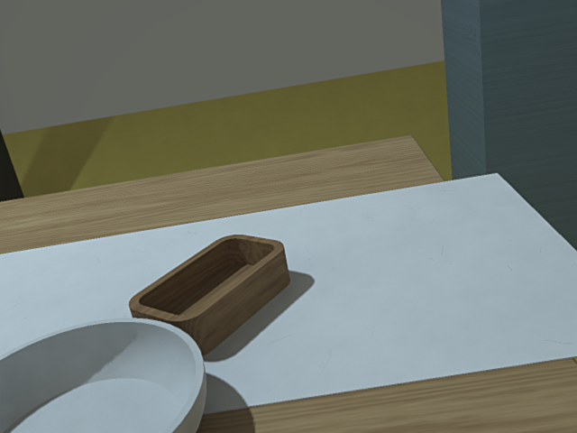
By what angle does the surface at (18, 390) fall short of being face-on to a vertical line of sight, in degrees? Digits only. 59
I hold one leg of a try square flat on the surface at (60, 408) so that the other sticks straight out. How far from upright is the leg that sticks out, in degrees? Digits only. 0
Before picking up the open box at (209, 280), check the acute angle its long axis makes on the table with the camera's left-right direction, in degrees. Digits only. 55
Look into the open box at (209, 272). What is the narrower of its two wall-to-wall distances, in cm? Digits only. 4.5
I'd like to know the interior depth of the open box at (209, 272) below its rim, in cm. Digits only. 2.0
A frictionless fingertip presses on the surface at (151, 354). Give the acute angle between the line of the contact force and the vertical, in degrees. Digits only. 63
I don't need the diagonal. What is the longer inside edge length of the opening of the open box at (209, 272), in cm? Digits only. 9.2
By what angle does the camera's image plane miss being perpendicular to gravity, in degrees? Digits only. 67
